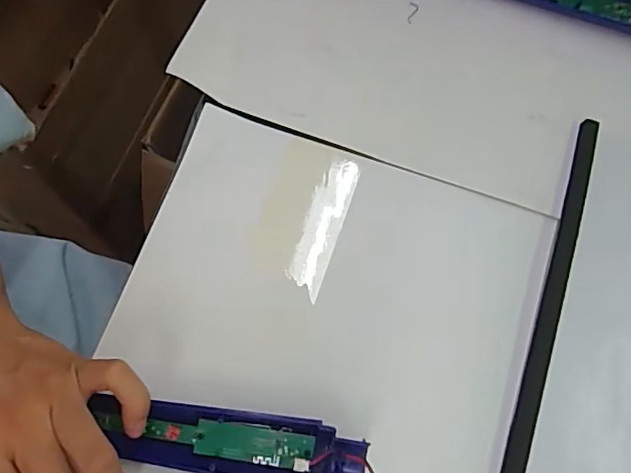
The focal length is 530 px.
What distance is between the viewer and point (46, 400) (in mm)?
255

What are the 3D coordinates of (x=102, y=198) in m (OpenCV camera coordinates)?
(-0.321, -0.056, 0.791)

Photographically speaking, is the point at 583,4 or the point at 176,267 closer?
the point at 176,267

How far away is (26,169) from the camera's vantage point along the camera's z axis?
0.667 m

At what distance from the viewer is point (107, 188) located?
79.7 centimetres

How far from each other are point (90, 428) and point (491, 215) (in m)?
0.286

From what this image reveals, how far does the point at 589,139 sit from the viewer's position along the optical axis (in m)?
0.402

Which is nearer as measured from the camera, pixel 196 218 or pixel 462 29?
pixel 196 218

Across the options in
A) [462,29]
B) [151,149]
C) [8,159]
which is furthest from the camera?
[151,149]

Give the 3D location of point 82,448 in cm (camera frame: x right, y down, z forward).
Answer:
(-11.1, 10.1, 24.9)

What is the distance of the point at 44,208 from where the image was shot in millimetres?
702

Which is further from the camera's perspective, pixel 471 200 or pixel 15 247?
pixel 15 247

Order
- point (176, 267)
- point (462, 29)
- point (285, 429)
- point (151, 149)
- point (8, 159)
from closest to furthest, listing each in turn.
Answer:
point (285, 429) → point (176, 267) → point (462, 29) → point (8, 159) → point (151, 149)

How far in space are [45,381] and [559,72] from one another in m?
0.416

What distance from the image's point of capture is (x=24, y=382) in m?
0.258

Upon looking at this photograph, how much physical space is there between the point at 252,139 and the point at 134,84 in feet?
1.709

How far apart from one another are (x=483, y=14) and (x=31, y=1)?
1027 millimetres

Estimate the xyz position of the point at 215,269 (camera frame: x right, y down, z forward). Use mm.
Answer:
(-69, 23, 361)

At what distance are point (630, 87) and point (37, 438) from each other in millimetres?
461

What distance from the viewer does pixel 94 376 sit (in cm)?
27.1

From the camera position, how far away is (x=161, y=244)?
354 mm

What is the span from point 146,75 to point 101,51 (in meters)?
0.071

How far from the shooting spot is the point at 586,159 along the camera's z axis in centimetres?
39.7
